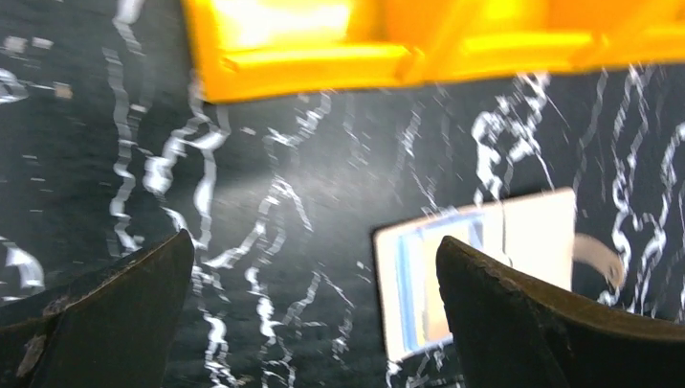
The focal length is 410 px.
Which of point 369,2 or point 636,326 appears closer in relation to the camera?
point 636,326

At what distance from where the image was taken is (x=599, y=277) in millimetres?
372

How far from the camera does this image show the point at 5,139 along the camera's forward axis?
20.0 cm

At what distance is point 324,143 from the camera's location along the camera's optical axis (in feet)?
0.847

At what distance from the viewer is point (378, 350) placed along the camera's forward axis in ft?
1.027

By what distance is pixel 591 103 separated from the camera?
1.050 ft

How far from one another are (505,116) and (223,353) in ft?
0.833

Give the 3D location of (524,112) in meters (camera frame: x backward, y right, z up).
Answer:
(-0.302, 0.129, 0.058)

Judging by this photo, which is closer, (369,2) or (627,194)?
(369,2)

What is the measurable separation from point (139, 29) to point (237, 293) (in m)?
0.165

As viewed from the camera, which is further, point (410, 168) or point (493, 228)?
point (493, 228)

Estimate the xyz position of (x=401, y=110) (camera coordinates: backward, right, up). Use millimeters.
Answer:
(-270, 37, 54)

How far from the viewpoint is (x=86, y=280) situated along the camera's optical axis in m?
0.094

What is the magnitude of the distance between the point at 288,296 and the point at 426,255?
9.9cm

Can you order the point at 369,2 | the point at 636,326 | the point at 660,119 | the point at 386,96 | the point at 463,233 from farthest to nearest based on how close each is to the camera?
1. the point at 660,119
2. the point at 463,233
3. the point at 386,96
4. the point at 369,2
5. the point at 636,326

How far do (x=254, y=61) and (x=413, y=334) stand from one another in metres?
0.225

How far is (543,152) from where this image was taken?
31.7 centimetres

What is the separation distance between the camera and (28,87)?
0.198m

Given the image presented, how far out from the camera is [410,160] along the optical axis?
0.281 meters

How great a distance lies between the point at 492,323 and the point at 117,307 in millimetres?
90

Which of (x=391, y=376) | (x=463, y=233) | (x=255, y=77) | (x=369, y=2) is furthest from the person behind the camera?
(x=391, y=376)

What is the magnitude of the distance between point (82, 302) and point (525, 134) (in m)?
0.300

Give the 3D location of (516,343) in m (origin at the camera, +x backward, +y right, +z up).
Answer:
(-0.093, 0.038, -0.033)
